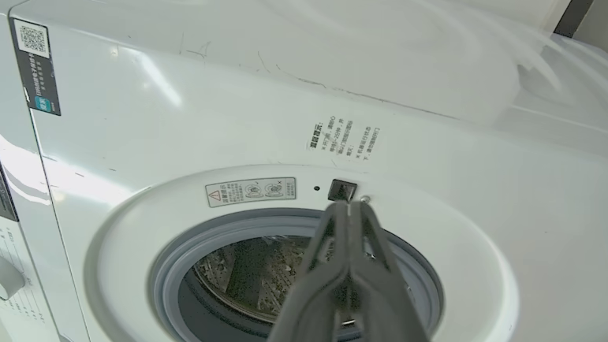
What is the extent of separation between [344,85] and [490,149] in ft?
0.394

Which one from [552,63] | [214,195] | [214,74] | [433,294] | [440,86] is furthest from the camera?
[552,63]

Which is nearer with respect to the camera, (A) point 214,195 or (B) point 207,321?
(A) point 214,195

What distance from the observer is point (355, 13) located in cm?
45.5

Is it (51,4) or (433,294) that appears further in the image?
(433,294)

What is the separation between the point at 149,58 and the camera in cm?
26.8

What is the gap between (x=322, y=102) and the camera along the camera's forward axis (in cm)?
27.4

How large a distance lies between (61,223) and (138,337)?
220mm

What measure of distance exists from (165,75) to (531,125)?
0.902 ft

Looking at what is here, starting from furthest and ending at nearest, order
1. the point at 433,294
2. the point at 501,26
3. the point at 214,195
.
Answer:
the point at 501,26 > the point at 433,294 > the point at 214,195

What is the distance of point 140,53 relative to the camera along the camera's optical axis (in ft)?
0.875

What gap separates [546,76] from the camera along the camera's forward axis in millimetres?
438

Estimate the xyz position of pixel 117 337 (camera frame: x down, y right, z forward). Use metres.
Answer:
(0.211, -0.236, 0.501)

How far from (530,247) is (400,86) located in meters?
0.196

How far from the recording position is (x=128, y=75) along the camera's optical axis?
0.276m

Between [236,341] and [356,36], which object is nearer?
[356,36]

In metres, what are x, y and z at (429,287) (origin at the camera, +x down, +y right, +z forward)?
(0.127, 0.136, 0.407)

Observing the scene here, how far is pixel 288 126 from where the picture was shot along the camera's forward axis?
28.7 cm

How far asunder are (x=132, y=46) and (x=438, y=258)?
325mm

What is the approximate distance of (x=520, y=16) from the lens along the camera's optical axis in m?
0.781

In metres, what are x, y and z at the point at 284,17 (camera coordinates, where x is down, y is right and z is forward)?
(-0.142, -0.018, 0.372)

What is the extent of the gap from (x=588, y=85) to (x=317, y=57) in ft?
1.236

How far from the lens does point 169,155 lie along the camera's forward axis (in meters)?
0.312
